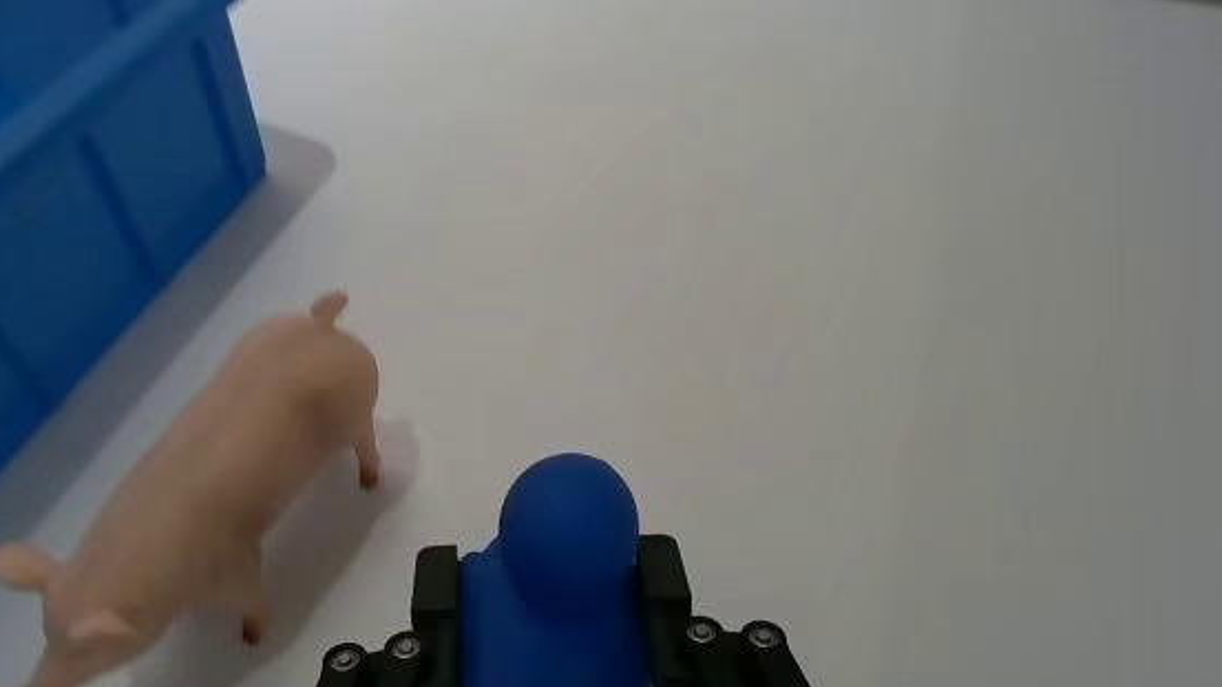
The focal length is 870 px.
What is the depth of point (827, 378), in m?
0.234
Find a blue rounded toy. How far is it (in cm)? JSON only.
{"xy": [564, 526], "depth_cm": 15.7}
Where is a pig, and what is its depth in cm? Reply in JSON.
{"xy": [213, 493], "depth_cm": 16.1}
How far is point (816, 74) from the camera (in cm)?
32.7
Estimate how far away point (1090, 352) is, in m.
0.238
